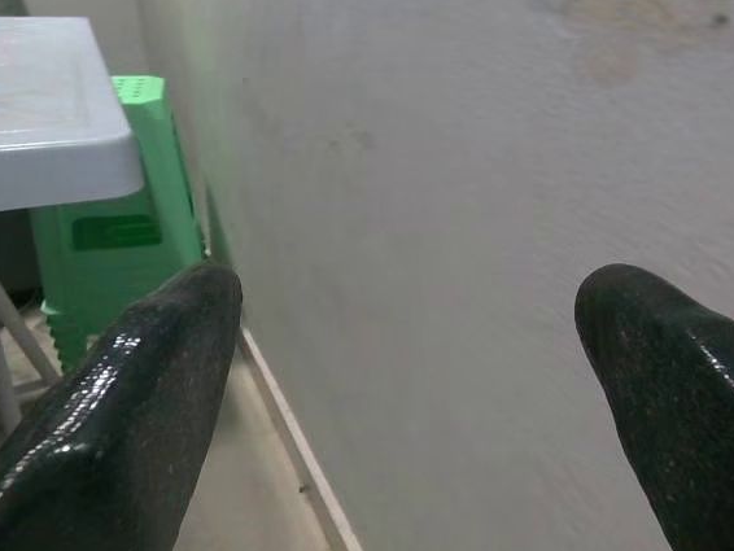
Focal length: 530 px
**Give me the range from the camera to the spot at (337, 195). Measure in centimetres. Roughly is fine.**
56cm

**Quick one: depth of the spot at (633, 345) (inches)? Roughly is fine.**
3in

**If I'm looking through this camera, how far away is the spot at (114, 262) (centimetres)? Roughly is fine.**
94cm

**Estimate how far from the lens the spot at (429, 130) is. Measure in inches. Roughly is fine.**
15in

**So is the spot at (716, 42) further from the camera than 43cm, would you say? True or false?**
false

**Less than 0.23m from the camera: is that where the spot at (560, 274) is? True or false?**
false

